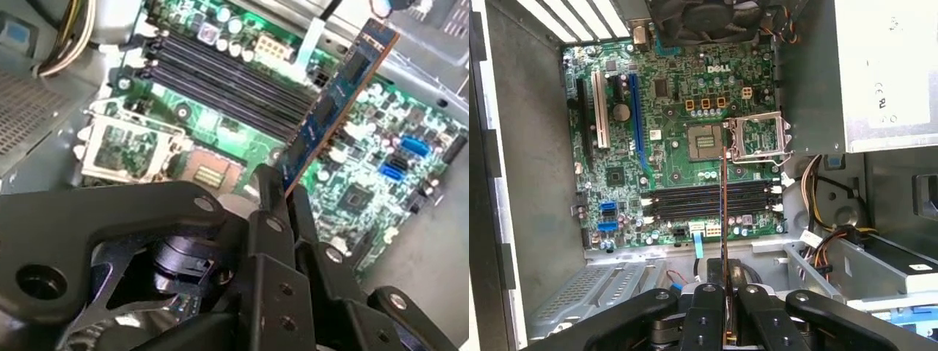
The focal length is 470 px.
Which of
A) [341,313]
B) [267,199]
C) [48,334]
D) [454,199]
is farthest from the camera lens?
[454,199]

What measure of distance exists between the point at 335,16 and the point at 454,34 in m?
0.12

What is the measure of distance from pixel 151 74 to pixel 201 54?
0.04 m

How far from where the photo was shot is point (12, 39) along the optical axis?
0.33 m

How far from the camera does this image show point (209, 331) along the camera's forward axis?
3.18 inches

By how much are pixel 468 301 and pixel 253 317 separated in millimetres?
243

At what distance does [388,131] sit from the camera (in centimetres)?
33.7

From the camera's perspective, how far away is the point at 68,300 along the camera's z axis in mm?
69

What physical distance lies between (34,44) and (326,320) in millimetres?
302

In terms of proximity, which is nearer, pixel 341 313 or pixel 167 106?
pixel 341 313

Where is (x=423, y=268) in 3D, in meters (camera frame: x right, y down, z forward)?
(0.137, 0.067, 0.329)

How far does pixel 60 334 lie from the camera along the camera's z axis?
0.07 meters

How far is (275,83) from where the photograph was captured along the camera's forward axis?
12.63 inches

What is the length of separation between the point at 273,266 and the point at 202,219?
20mm

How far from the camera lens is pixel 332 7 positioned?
0.30 m

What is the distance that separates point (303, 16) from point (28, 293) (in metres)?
0.29

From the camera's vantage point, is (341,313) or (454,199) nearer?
(341,313)

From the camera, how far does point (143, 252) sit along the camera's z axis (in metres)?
0.11

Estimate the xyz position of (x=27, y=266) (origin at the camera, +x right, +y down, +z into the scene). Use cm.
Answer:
(-3.1, 1.4, 7.2)

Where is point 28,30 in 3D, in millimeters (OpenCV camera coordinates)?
(-137, -97, 327)

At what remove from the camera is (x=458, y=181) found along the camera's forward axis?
1.085 feet

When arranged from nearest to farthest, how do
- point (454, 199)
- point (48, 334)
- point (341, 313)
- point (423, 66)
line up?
point (48, 334)
point (341, 313)
point (423, 66)
point (454, 199)
